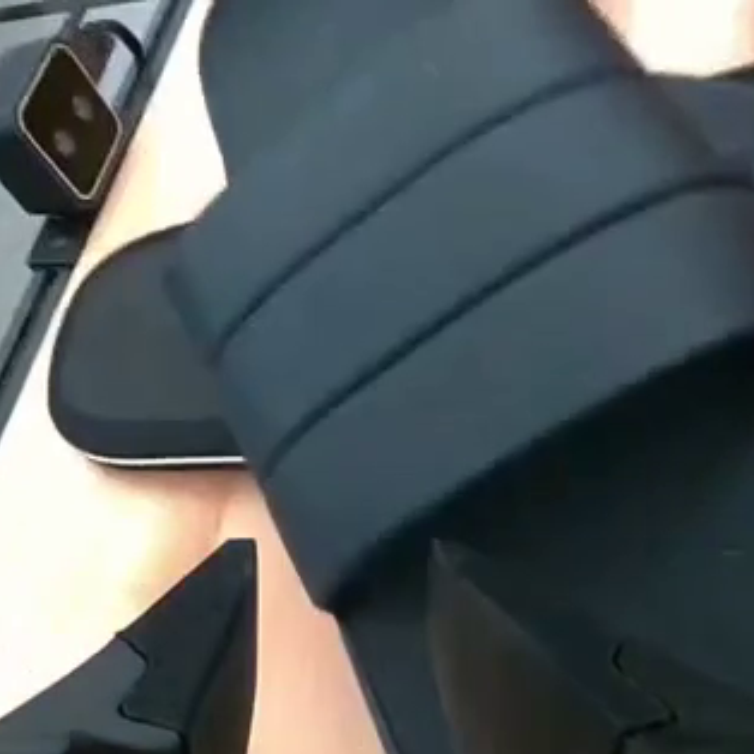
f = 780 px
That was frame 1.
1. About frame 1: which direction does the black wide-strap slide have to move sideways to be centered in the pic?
Left
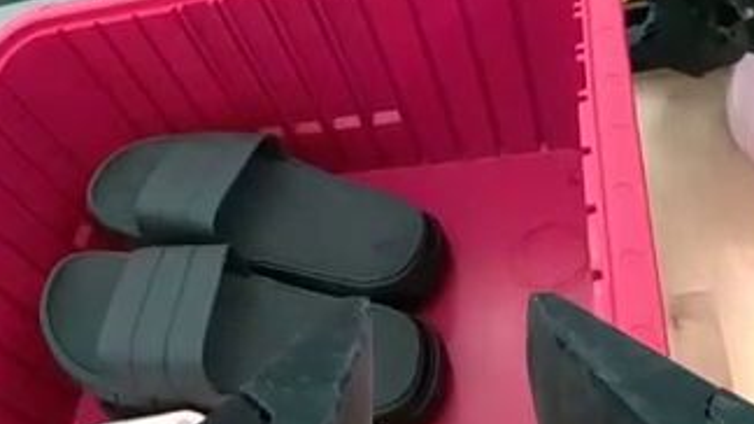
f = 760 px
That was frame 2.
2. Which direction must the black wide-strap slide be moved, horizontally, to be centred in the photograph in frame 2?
Right
